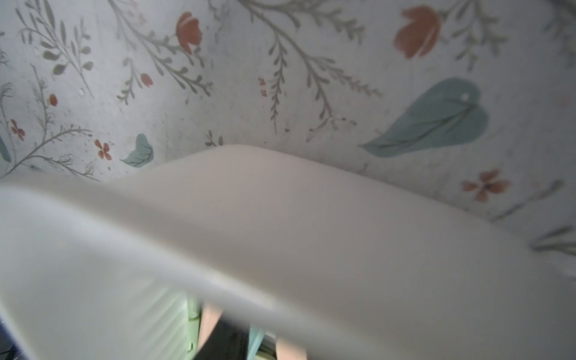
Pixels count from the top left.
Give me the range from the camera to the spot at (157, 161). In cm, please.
11 centimetres
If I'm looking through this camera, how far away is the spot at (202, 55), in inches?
3 inches
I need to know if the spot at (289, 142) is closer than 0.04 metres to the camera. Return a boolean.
false
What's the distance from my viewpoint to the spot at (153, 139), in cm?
10 centimetres
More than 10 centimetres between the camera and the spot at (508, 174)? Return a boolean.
false
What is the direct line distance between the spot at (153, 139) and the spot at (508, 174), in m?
0.14 metres
